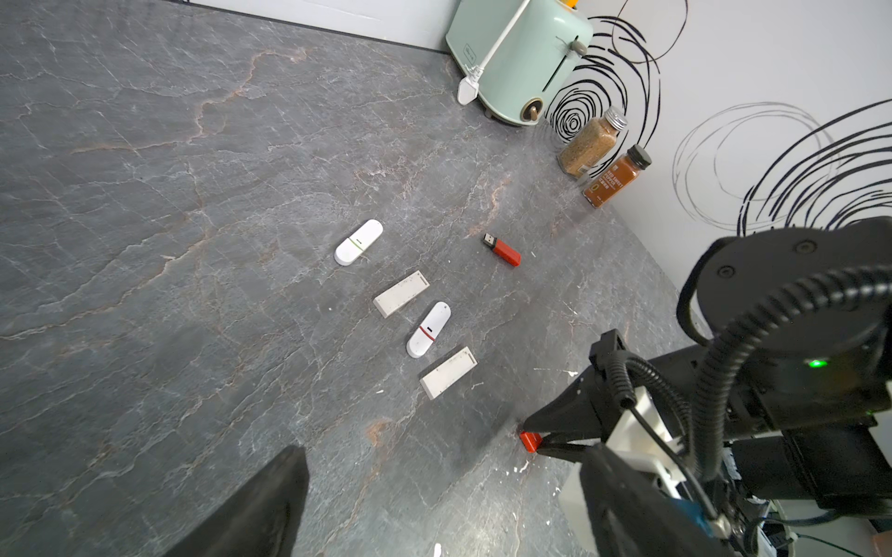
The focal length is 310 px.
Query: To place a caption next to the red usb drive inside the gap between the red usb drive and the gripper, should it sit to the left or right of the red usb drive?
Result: left
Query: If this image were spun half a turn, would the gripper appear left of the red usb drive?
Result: no
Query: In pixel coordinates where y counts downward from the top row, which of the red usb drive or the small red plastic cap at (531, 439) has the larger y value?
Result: the small red plastic cap
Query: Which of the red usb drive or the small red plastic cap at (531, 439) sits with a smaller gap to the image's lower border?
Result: the small red plastic cap
